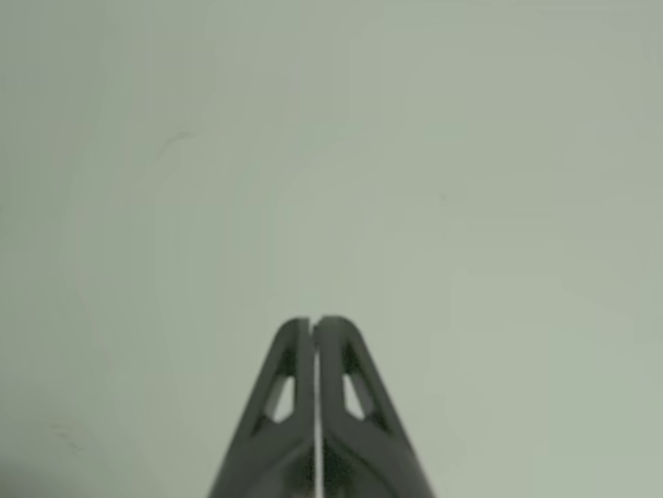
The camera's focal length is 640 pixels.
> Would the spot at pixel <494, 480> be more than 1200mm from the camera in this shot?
No
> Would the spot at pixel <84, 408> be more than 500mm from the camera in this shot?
Yes
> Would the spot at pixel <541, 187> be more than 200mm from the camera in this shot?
Yes
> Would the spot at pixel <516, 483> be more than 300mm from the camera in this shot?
Yes
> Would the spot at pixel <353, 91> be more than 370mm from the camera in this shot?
Yes
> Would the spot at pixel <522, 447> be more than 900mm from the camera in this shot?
No
